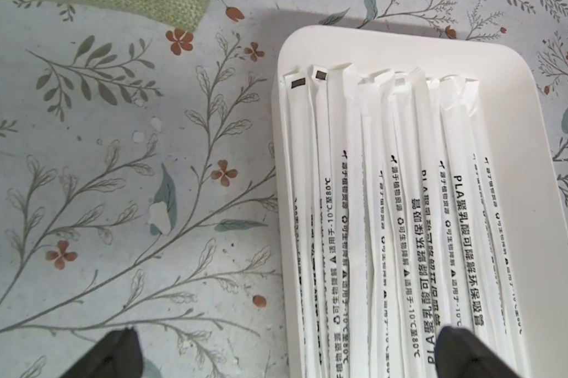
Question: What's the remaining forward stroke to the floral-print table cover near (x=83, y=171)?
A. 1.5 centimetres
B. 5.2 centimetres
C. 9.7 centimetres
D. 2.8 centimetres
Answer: C

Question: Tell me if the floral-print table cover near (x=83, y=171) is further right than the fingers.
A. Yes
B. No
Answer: B

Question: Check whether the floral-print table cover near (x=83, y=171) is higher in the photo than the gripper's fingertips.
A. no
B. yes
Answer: B

